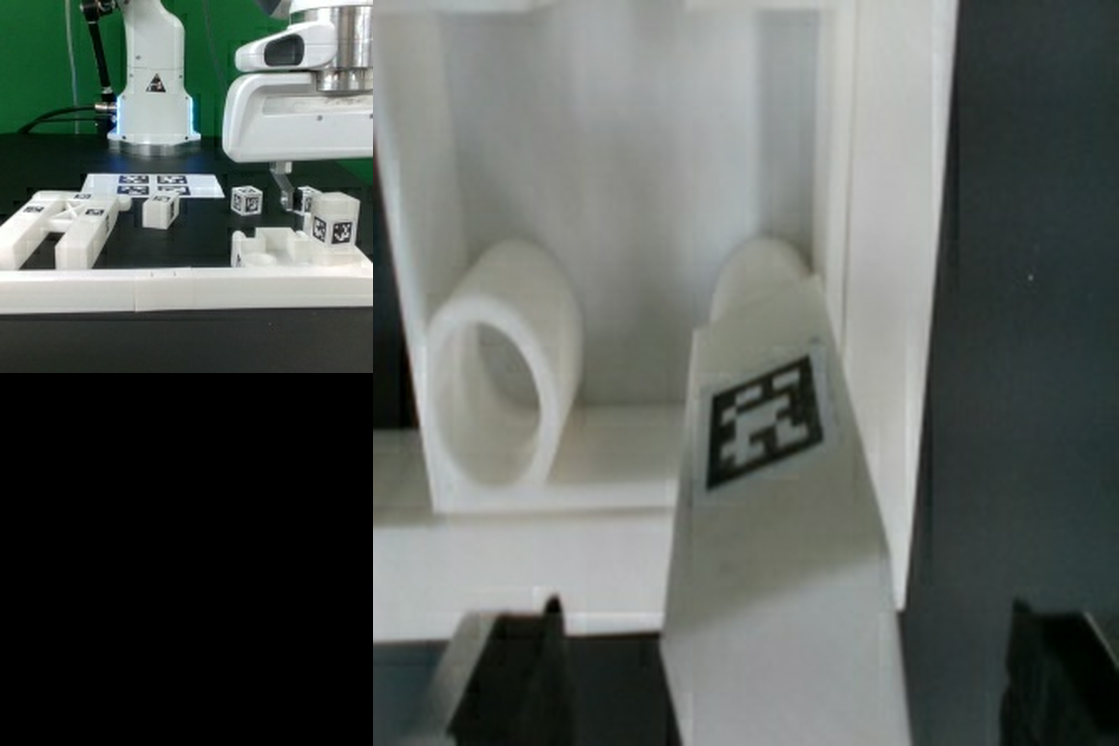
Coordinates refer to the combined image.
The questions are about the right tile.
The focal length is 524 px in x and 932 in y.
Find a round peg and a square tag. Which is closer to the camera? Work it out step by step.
Round peg: at (491, 367), depth ≈ 14.6 cm
Square tag: at (774, 418), depth ≈ 9.3 cm
Depths: 9.3 < 14.6
Closer to the camera: square tag
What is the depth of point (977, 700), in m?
0.192
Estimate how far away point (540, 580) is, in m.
0.137
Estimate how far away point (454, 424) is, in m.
0.134
